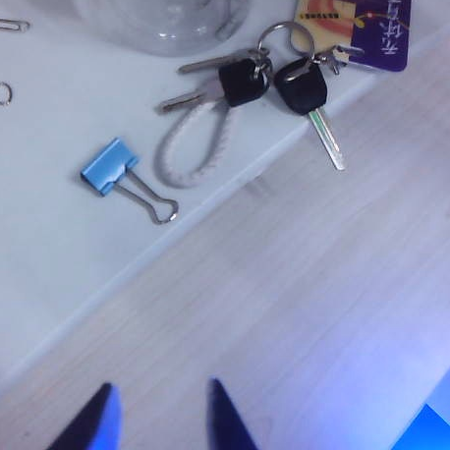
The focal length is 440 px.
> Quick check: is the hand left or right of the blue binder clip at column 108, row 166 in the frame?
right
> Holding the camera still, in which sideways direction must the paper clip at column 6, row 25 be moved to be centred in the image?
right
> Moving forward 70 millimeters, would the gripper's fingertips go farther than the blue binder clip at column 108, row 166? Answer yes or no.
no
